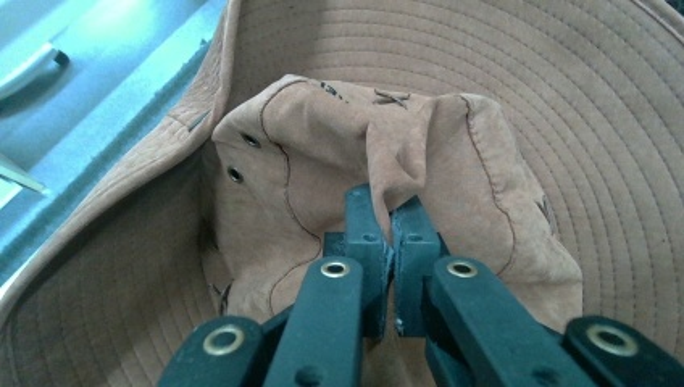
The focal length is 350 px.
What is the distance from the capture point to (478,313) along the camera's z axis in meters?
0.062

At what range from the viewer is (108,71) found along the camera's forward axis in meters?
1.460

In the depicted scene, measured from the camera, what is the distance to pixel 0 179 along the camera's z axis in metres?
1.129

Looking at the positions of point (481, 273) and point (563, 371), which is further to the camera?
point (481, 273)

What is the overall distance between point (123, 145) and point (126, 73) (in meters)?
0.382

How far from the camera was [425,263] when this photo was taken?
8.2 centimetres

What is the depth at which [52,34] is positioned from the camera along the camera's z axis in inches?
43.29

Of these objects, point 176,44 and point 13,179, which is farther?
point 176,44

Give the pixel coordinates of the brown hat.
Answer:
[339, 145]

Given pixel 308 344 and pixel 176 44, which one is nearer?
pixel 308 344

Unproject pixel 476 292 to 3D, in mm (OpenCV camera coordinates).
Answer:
(26, 19, 68)

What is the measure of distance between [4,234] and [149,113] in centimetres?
59.5

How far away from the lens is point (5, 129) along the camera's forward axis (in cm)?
139.8

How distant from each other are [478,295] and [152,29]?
186.4 cm

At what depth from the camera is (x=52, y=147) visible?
1.316 m

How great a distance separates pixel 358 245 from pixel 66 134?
1657 mm

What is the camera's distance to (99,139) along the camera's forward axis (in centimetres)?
129.3

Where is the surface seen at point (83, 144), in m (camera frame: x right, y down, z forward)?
(-0.967, -0.185, 1.296)
